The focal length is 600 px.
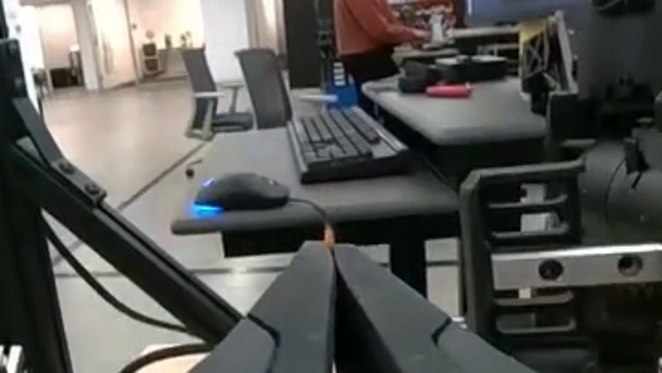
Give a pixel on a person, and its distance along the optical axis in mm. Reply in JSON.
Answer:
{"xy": [368, 8], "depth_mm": 3085}

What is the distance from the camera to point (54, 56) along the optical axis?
478.6 centimetres

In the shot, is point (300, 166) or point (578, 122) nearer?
point (578, 122)

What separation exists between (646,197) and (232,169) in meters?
0.747

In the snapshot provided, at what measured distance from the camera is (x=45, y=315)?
372 mm

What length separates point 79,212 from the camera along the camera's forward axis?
34.9 cm

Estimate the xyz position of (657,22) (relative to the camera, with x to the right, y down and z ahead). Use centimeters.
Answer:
(10.2, -5.2, 19.5)

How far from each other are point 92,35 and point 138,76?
0.494 metres

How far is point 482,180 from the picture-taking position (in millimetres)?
194

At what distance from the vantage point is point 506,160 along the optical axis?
2.339 ft

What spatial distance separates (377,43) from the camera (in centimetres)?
311.8

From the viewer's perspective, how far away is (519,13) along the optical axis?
98.8 cm

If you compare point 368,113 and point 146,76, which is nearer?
point 368,113

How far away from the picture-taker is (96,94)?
4.949m

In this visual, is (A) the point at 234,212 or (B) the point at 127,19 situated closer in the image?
(A) the point at 234,212

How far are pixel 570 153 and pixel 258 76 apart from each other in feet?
10.295

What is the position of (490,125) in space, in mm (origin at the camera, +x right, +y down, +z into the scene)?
(187, -73, 729)

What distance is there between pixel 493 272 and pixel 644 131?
8.2 centimetres
